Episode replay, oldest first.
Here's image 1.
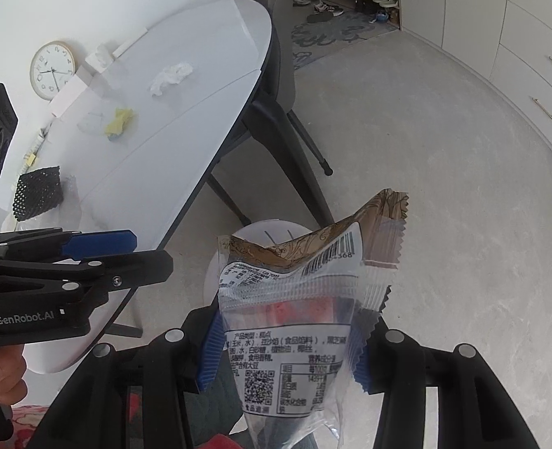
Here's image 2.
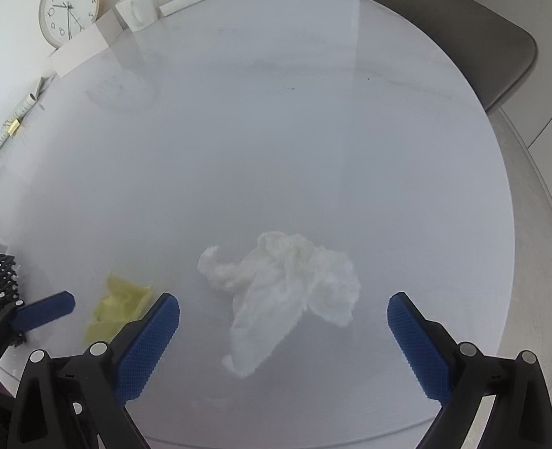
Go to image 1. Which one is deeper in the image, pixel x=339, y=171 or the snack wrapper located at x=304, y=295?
pixel x=339, y=171
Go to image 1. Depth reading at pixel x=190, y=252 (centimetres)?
109.7
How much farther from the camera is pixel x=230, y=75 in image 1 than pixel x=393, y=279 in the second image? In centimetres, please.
16.7
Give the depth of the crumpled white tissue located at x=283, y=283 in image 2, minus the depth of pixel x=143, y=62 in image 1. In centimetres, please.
-32.7
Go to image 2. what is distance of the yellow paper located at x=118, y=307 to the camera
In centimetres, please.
13.5
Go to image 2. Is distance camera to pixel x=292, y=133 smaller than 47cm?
Yes.
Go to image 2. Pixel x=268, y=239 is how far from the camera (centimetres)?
15.9
